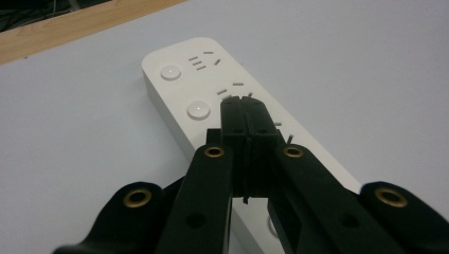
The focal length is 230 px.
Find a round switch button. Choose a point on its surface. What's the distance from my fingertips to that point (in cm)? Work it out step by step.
Where the fingertips would meet: at (245, 131), depth ≈ 11.2 cm
Round switch button: at (198, 109), depth ≈ 15.0 cm
Ahead = object depth − fingertip depth = 15.0 − 11.2 = 3.8 cm
Right of the fingertips ≈ -2.7 cm
Down from the fingertips ≈ -1.3 cm
Straight-line distance = √(ahead² + right² + down²) = √(3.8² + (-2.7)² + (-1.3)²) = 4.8 cm
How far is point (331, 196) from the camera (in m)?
0.06
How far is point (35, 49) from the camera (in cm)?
25.6
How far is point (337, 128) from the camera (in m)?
0.19
